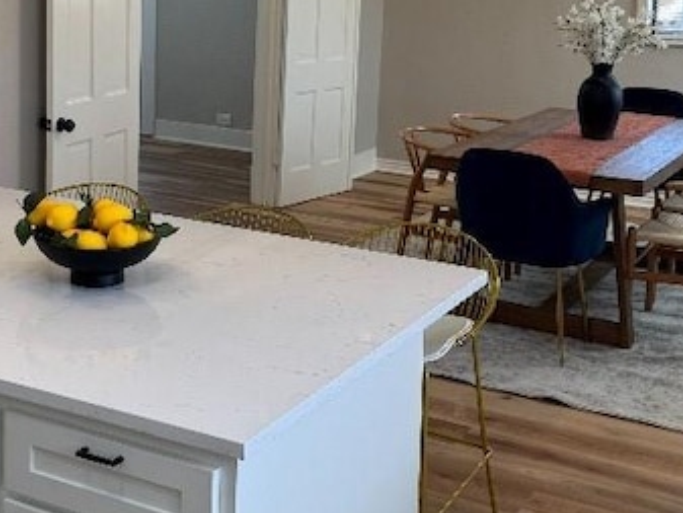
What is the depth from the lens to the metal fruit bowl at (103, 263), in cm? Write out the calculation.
Edges: (32, 239), (158, 247)
Actual size across the line of sight ≈ 26.4 cm
Size in pixels = √((158 − 32)² + (247 − 239)²) = 126 px
Focal length ≈ 1200 px
Distance from the camera = focal length × actual size ÷ size in pixels = 1200 × 26.4 ÷ 126 = 251.4 cm
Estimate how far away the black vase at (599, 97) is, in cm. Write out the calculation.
Edges: (600, 63), (599, 141)
Actual size across the line of sight ≈ 36.0 cm
Size in pixels = √((600 − 599)² + (141 − 63)²) = 78 px
Distance from the camera = focal length × actual size ÷ size in pixels = 1200 × 36.0 ÷ 78 = 553.8 cm
